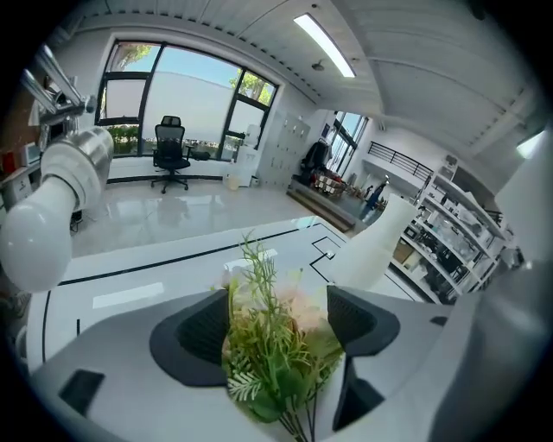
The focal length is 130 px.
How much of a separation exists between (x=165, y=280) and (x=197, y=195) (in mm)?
2166

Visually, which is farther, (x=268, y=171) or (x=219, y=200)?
(x=268, y=171)

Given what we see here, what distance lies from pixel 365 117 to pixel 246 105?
5.212 metres

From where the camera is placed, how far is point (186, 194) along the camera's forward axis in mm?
1801

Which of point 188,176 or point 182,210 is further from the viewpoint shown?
point 188,176

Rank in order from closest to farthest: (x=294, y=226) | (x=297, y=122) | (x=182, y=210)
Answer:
1. (x=294, y=226)
2. (x=182, y=210)
3. (x=297, y=122)

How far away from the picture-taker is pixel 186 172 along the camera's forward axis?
7.084 ft

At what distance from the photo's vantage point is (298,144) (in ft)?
9.683

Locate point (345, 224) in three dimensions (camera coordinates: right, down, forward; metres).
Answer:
(1.526, 0.011, 2.776)

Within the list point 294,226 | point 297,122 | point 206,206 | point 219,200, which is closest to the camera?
point 294,226

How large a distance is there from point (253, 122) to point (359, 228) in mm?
3575

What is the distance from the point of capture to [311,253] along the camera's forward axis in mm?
324

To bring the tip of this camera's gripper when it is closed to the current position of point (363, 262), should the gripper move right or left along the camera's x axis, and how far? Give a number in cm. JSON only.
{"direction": "right", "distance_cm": 14.6}

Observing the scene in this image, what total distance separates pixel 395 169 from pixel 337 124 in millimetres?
2898

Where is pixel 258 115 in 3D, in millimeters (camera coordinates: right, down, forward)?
(-469, -2608, 2570)

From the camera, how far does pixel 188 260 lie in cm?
19.3

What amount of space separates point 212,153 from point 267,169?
1.317 metres

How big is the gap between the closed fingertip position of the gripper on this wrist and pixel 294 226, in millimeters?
308

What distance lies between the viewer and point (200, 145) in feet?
7.494

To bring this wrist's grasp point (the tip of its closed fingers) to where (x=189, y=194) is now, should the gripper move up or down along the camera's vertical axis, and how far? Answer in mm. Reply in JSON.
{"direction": "up", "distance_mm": 522}

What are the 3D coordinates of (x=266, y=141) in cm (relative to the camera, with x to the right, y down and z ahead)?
(-28.0, -196.9, 278.5)

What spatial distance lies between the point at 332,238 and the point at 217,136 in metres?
3.174

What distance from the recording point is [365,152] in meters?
4.633

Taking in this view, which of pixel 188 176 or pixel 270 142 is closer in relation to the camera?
pixel 188 176

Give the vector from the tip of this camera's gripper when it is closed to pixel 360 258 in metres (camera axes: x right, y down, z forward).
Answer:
(0.142, 0.011, 0.100)

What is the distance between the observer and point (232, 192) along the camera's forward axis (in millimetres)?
2427

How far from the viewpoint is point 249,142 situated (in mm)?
2362
